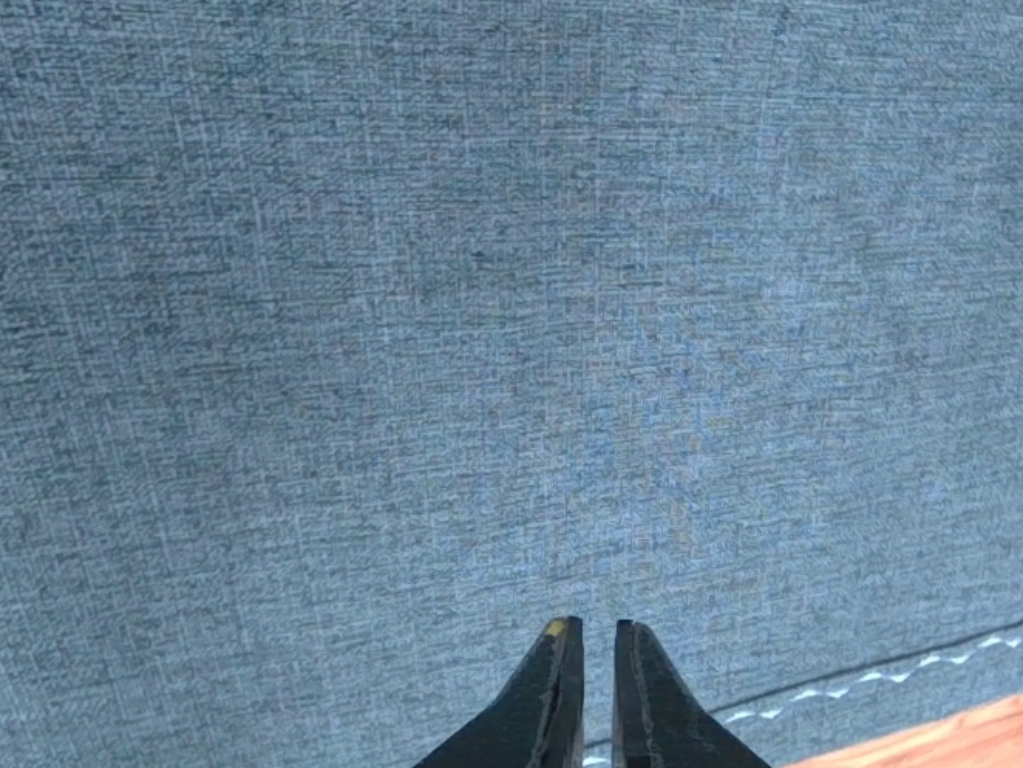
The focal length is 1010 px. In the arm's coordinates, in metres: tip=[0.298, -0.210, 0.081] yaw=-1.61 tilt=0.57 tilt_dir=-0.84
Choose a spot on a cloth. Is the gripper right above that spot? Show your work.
Cloth: pixel (295, 300)
Going straight down, the gripper lands at: (452, 458)
Gap right in the image ≈ -0.026 m
Gap up in the image ≈ 0.036 m
Image right, in the arm's axes = (cos(yaw), sin(yaw)) = (cos(-1.61), sin(-1.61)) = (-0.039, -0.999)
Image up, in the arm's axes = (-sin(yaw), cos(yaw)) = (0.999, -0.039)
Move = gap right · image right + gap up · image up = -0.026 · (-0.039, -0.999) + 0.036 · (0.999, -0.039) = (0.037, 0.025) m
Goal = tip + move = (0.298, -0.210) + (0.037, 0.025) = (0.335, -0.185) m
Length of the move = √(0.037² + 0.025²) = 0.045 m
Lined up (within 0.02 m)? 0.045 ≥ 0.02, so no
